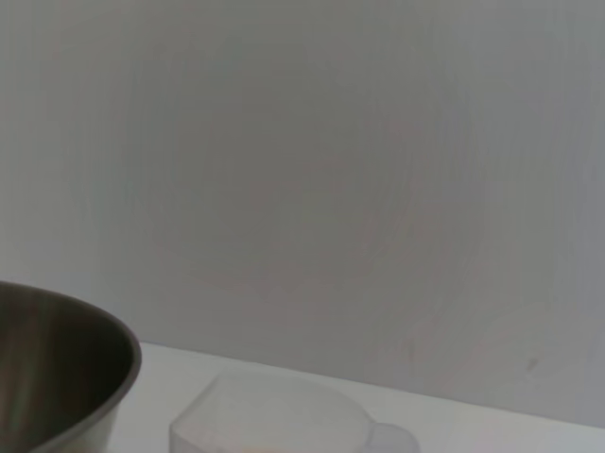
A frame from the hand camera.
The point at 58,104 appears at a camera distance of 0.451 m.
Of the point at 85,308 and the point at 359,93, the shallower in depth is the point at 85,308.
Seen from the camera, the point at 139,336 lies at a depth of 0.479 m.
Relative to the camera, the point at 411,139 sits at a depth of 0.401 m.
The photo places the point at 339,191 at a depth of 0.419 m.
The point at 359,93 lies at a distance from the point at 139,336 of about 0.267 m.
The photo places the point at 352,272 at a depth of 0.429 m.
